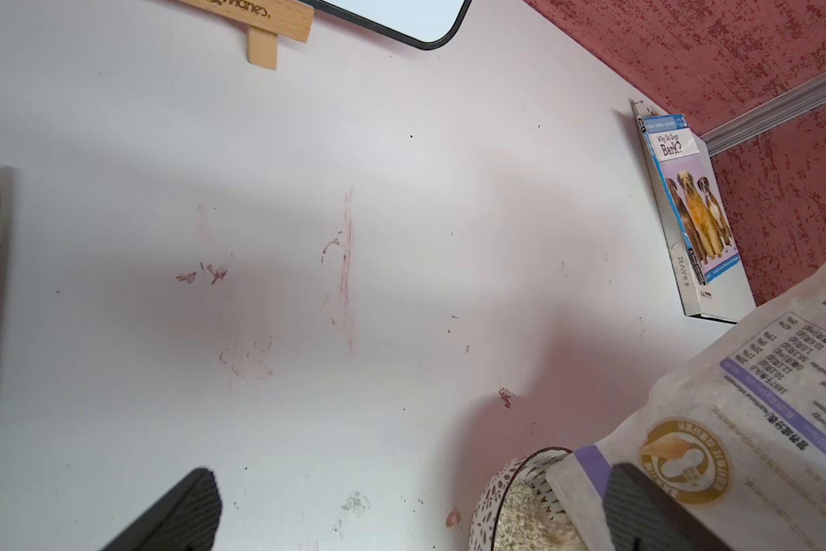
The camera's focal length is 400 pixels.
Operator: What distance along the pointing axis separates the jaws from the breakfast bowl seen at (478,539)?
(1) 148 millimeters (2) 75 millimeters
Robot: 2
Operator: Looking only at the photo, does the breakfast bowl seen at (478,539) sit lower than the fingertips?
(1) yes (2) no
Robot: 1
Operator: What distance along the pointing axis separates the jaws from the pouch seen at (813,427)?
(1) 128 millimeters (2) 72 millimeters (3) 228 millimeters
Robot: 2
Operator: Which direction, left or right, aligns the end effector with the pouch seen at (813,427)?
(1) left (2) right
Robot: 2
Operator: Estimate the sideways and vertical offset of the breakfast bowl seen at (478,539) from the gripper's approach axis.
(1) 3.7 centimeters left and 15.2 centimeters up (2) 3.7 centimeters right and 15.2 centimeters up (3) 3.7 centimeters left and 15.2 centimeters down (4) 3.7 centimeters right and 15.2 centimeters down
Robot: 4
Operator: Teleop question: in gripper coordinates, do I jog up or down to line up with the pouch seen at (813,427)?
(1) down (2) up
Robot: 1
